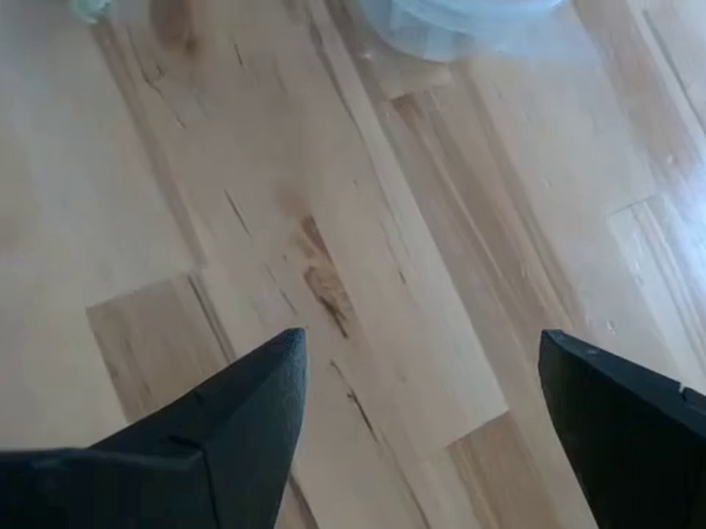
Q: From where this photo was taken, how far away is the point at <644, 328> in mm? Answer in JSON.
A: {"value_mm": 213}
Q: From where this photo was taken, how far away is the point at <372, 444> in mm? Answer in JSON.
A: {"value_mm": 178}
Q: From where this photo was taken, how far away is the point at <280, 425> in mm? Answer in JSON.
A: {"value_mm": 87}
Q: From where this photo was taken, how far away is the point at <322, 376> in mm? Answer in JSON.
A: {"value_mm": 180}
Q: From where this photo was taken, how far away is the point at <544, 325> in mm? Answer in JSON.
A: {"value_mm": 203}
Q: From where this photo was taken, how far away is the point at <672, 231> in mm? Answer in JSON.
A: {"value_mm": 228}
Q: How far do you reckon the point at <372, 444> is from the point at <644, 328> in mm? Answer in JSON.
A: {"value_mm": 138}
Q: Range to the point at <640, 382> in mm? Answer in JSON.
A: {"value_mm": 74}
